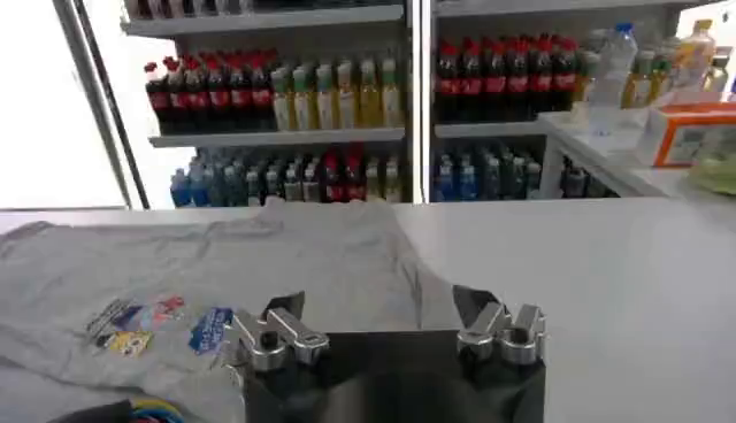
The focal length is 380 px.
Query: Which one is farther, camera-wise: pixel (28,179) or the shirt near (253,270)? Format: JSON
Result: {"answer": "pixel (28,179)"}
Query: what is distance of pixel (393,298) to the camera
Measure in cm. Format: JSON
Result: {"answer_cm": 36.9}
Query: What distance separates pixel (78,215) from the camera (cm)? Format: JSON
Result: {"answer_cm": 58.7}
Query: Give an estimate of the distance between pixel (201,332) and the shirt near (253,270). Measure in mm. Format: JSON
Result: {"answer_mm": 98}
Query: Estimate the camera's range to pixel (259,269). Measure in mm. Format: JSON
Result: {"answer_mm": 426}
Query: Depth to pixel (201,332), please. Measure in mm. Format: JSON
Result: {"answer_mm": 339}
